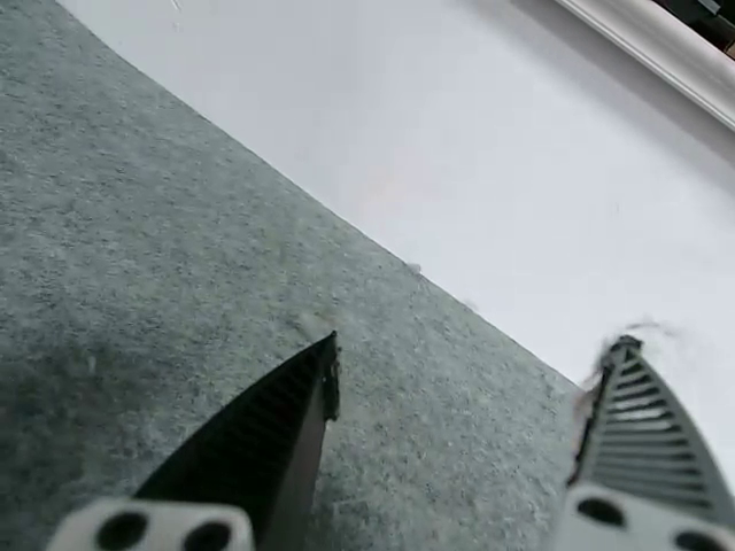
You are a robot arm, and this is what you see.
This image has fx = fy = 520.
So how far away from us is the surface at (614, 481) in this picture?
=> Around 82 mm.
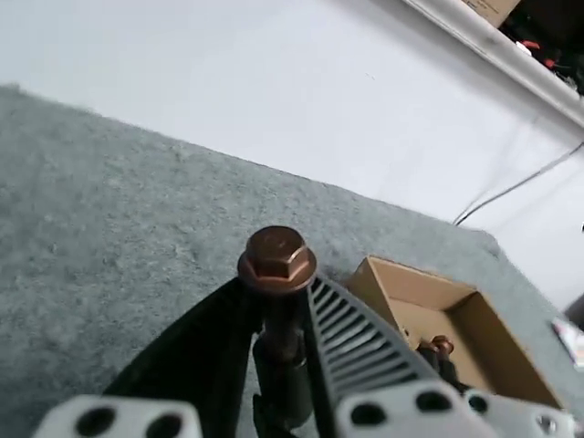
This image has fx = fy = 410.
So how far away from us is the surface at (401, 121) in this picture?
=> Around 572 mm.
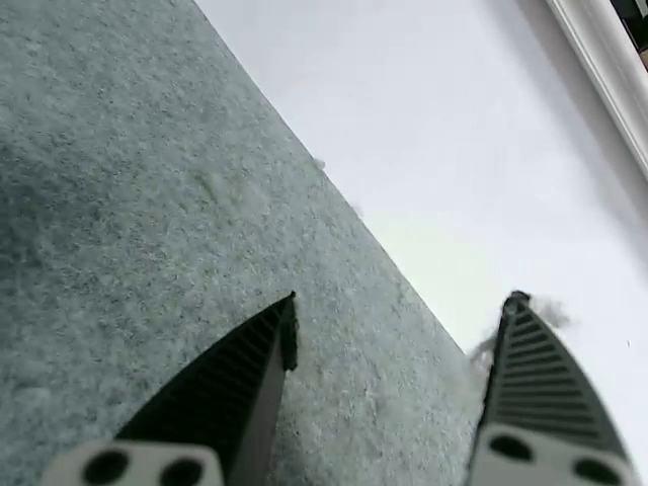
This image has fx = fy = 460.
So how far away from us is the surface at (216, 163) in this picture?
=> Around 336 mm.
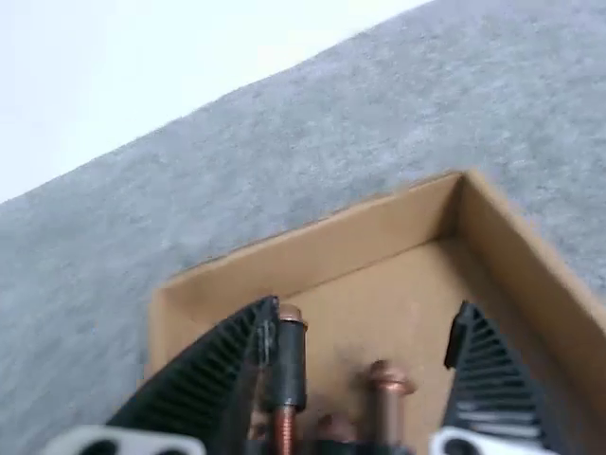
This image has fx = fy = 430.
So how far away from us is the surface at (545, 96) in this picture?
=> Around 286 mm.
